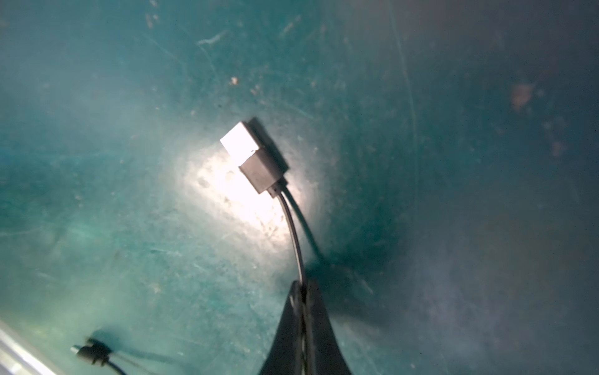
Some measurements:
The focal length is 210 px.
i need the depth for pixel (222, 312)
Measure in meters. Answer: It's 0.114 m away.
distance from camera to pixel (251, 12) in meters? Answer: Looks like 0.081 m.
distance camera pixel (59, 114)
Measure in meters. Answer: Looks like 0.113 m.
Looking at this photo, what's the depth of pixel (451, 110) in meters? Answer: The depth is 0.072 m.
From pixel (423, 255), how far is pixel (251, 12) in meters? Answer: approx 0.111 m
